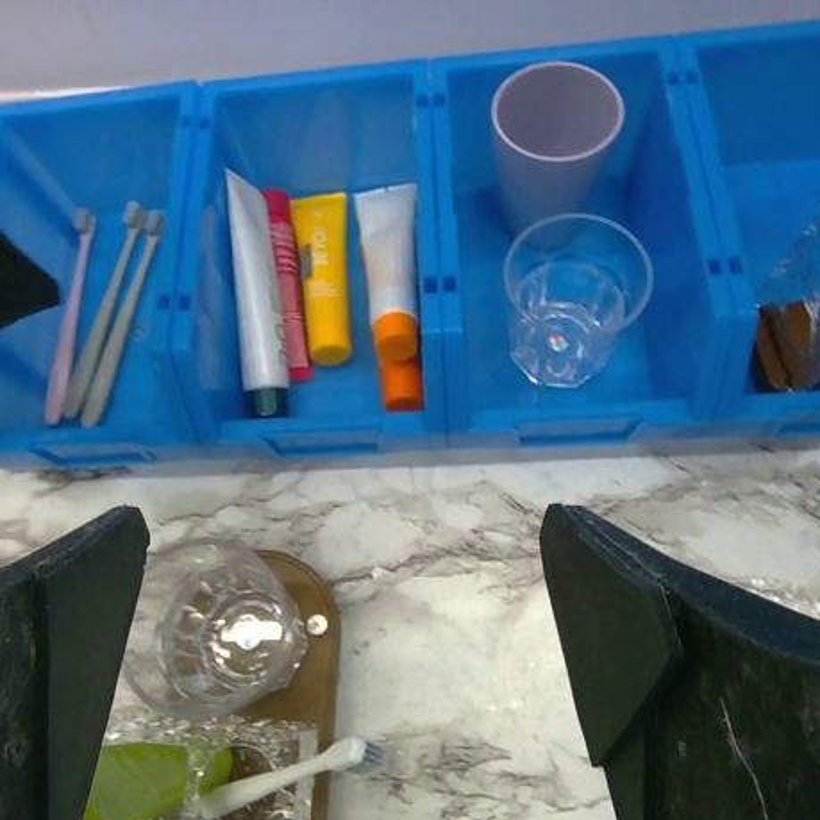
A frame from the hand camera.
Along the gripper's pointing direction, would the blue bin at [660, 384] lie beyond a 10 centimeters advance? Yes.
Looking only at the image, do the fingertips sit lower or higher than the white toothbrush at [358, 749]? In the image, the fingertips appear higher than the white toothbrush at [358, 749].
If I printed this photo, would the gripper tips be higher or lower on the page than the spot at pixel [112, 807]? The gripper tips are higher in the photo.
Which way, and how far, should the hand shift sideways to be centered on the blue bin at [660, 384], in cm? Something like 19.5 centimeters to the right.
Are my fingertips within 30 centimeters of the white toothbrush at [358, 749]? Yes.
